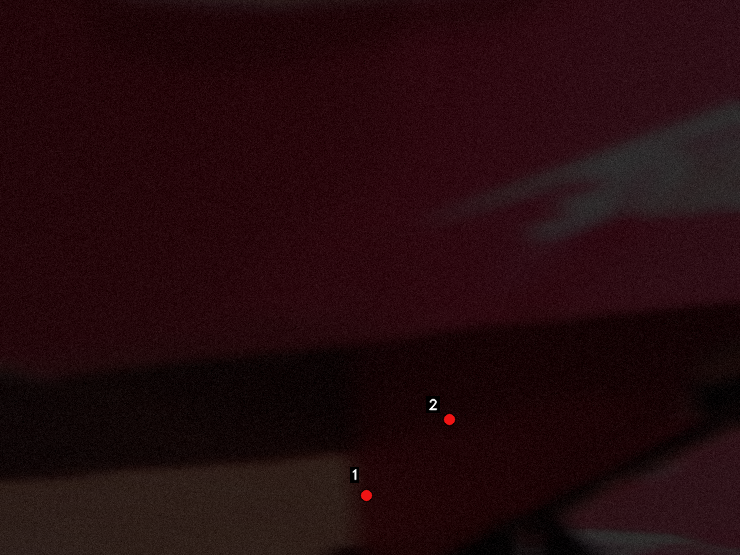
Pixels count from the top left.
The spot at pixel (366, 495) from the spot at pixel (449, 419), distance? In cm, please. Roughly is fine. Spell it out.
Three centimetres.

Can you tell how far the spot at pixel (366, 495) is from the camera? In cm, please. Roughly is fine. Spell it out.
Eighteen centimetres.

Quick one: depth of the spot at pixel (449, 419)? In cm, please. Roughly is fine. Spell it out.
Sixteen centimetres.

